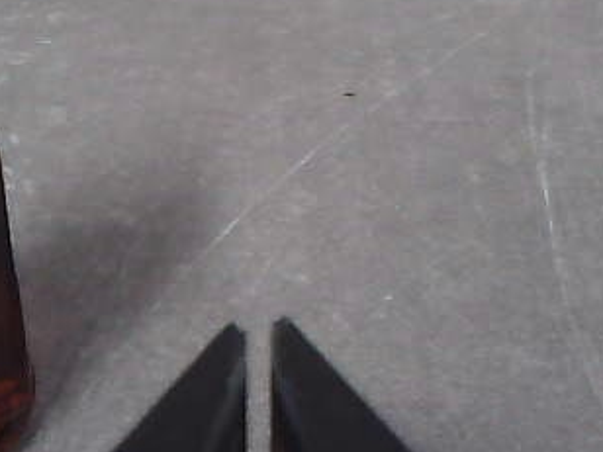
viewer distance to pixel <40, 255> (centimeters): 33.6
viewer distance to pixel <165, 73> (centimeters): 46.1
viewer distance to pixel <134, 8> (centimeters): 52.8
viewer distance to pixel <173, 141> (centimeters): 40.7
